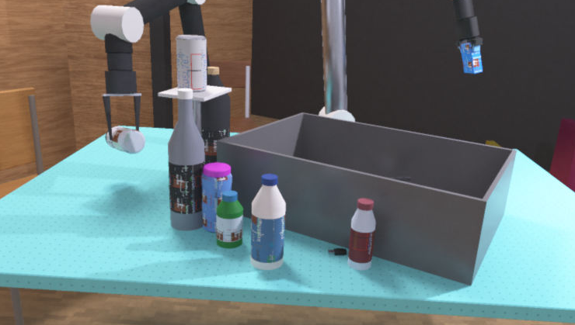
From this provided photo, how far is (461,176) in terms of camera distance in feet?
4.124

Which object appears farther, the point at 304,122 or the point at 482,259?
the point at 304,122

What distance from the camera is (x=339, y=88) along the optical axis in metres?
1.562

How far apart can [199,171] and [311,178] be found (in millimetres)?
239

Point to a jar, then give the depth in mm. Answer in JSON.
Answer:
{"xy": [126, 140], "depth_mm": 1197}

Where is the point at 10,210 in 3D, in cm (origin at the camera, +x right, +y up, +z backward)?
(-62.7, -10.9, -113.9)

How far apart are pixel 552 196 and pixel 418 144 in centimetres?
43.1

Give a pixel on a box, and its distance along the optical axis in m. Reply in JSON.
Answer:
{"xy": [471, 59], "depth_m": 1.651}

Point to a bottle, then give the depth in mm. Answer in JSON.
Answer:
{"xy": [186, 167], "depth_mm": 1032}

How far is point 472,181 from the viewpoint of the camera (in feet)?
4.091

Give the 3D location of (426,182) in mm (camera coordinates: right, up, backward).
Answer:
(374, -54, -1311)

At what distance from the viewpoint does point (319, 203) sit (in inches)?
40.81

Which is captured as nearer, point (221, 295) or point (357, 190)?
point (221, 295)

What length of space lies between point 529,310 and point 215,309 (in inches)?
59.03

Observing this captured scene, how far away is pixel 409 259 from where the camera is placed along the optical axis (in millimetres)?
960

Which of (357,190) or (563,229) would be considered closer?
(357,190)

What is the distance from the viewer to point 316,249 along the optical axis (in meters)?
1.019

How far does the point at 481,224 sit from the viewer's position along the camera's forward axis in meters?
0.868

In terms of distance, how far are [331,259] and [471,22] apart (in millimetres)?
1038

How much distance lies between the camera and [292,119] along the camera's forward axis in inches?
55.44
